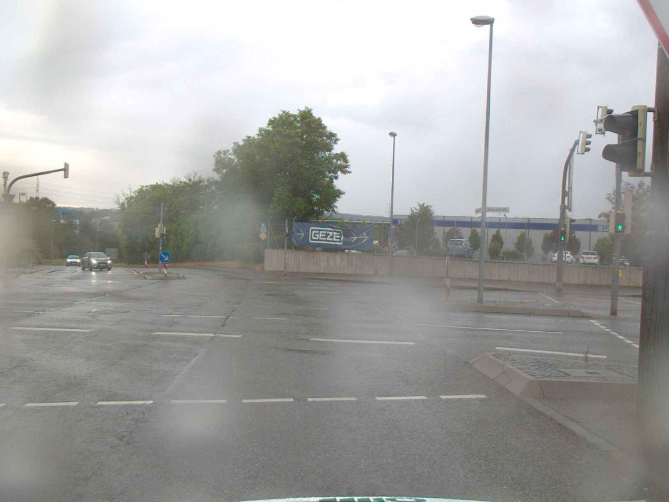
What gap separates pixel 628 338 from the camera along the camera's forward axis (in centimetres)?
1308

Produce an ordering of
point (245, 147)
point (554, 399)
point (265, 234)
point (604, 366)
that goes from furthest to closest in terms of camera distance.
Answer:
point (245, 147) > point (265, 234) > point (604, 366) > point (554, 399)

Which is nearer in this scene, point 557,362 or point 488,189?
point 557,362

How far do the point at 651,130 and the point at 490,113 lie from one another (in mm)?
14006

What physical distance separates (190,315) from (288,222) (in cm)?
3393

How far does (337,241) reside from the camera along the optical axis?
140 ft

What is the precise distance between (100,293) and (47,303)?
15.1 ft

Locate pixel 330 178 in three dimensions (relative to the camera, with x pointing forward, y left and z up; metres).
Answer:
(51.36, 0.31, 5.30)

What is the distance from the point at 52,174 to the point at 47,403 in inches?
1506

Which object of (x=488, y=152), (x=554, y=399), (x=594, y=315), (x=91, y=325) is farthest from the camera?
(x=488, y=152)

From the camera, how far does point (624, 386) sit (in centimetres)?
749

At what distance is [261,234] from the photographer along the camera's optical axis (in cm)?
4727

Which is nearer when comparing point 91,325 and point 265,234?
point 91,325

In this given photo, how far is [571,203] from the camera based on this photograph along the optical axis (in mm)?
31533

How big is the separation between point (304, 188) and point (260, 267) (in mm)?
6141

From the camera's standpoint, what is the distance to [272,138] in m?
49.1

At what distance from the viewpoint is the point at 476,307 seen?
18669 mm

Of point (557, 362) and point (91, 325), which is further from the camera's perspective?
point (91, 325)

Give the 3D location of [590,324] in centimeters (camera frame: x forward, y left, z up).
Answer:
(1557, -591, -162)

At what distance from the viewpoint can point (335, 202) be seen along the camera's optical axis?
163 ft

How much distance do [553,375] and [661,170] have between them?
2.50 m

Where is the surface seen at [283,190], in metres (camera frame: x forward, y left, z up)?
(48.00, 3.66, 4.12)

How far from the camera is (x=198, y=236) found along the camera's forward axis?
79.3 meters
